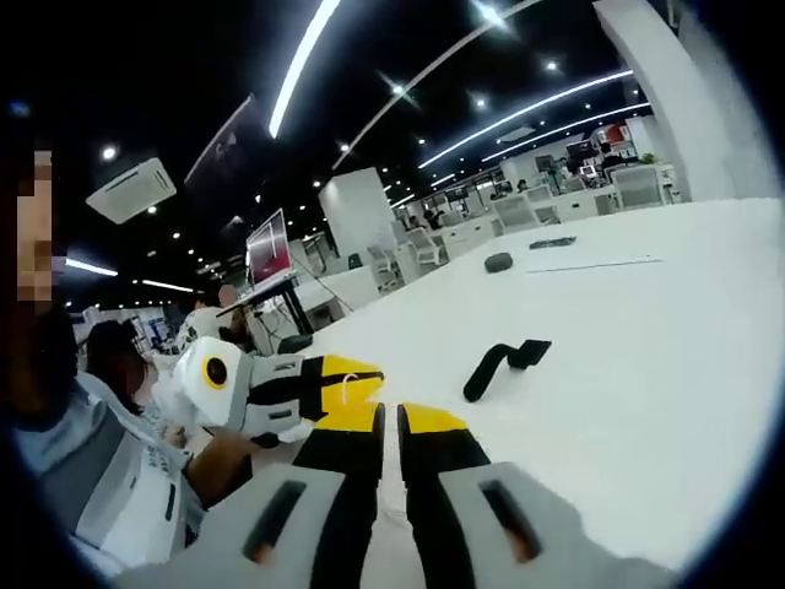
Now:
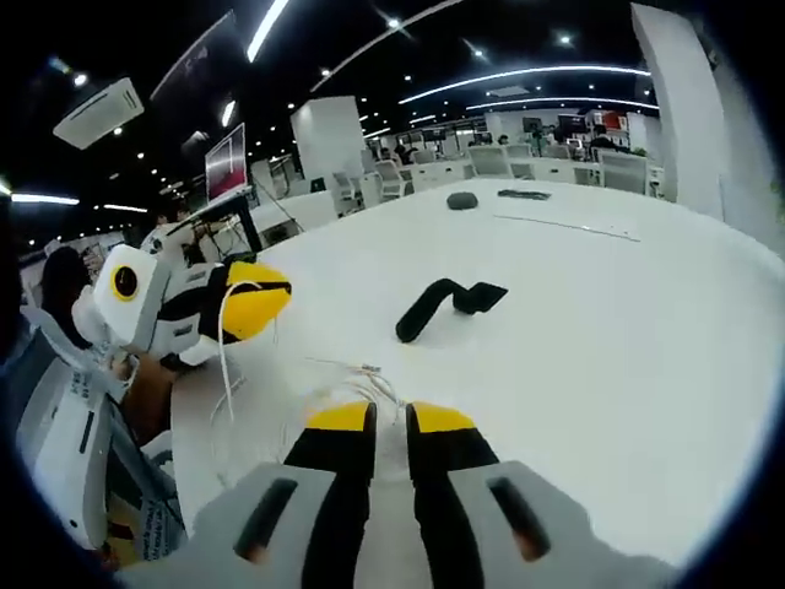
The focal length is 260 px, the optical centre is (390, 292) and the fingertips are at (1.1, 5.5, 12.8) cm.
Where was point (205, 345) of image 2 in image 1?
[306, 426]
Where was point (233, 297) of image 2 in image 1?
[332, 386]
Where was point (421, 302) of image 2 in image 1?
[481, 368]
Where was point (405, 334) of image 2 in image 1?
[471, 395]
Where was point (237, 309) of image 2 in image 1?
[335, 395]
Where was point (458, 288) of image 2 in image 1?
[510, 350]
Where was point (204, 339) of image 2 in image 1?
[305, 421]
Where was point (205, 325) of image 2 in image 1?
[307, 410]
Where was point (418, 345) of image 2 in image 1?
[483, 404]
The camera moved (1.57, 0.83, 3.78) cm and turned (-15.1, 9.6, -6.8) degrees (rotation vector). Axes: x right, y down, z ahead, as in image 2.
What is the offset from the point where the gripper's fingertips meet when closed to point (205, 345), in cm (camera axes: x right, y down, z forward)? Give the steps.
In image 1: (306, 426)
Lens distortion: too large to triangulate
Depth by eye ≈ 13.7 cm
Right of the camera ≈ -12.2 cm
Down from the camera ≈ 3.5 cm
Offset = (right, down, depth) - fingertips = (-12.2, 3.5, 13.7) - (1.1, 5.5, 12.8) = (-13.3, -2.0, 0.9) cm
Between the fingers? no
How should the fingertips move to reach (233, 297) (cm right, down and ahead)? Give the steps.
In image 1: (332, 386)
Lens distortion: too large to triangulate
Depth by eye ≈ 14.2 cm
Right of the camera ≈ -9.9 cm
Down from the camera ≈ 0.3 cm
Offset = (right, down, depth) - fingertips = (-9.9, 0.3, 14.2) - (1.1, 5.5, 12.8) = (-11.0, -5.2, 1.4) cm
Between the fingers? no
